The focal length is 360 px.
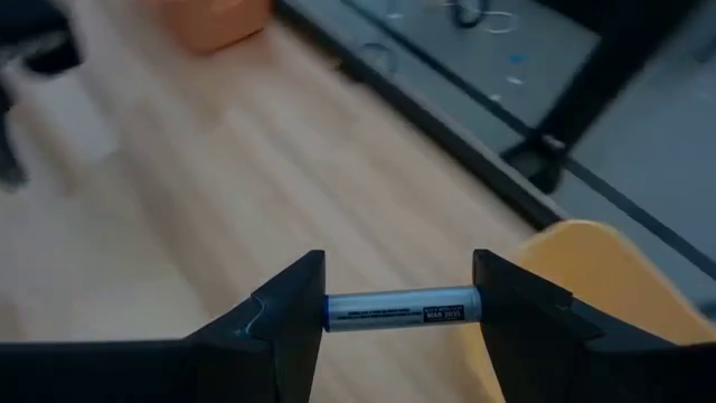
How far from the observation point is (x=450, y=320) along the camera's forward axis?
97mm

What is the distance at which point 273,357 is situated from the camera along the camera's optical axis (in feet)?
0.200

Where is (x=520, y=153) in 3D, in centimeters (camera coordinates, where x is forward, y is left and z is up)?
(140.6, -61.8, 19.4)

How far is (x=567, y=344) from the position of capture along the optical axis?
0.202 feet

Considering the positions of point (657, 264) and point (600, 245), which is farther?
point (657, 264)

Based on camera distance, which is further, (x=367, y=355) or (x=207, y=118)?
(x=207, y=118)

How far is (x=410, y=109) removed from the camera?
15.78 inches

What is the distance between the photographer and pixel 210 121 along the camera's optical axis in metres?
0.385

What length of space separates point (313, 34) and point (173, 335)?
1.216 ft

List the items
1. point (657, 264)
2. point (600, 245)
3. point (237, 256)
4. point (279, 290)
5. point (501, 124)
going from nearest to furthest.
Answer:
1. point (279, 290)
2. point (600, 245)
3. point (237, 256)
4. point (657, 264)
5. point (501, 124)

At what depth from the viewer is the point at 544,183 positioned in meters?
1.372

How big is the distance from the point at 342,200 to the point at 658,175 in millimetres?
1679

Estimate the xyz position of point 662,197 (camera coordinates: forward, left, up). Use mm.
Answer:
(1424, -1193, 25)

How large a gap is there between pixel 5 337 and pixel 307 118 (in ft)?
1.019

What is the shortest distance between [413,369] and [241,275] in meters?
0.159

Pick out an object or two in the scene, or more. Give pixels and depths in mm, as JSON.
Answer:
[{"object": "yellow tray", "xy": [605, 279], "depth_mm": 285}, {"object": "silvery-blue cylindrical battery", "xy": [398, 308], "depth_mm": 96}]

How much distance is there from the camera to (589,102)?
1093 millimetres

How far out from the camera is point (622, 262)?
27.1cm
